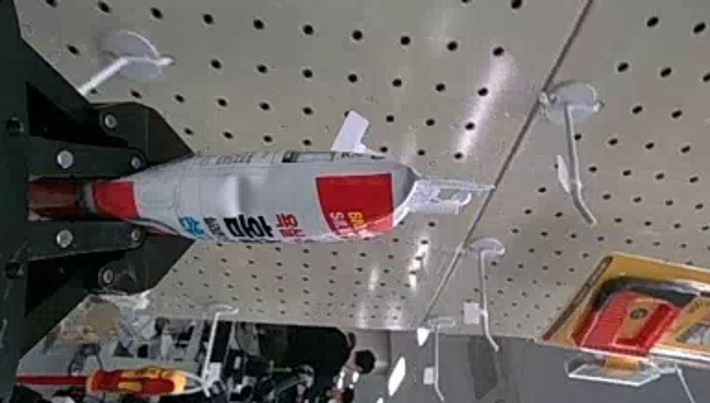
In camera coordinates, the surface at (x=104, y=196) has a depth of 0.11 m.
The camera's distance to the surface at (x=466, y=368) comes out to 3.22 m.
The distance from the camera to the surface at (x=405, y=283) exceeds that to the surface at (x=653, y=180) by 0.14 m.
For the surface at (x=237, y=357) versus the surface at (x=503, y=365), closer to the camera is the surface at (x=237, y=357).
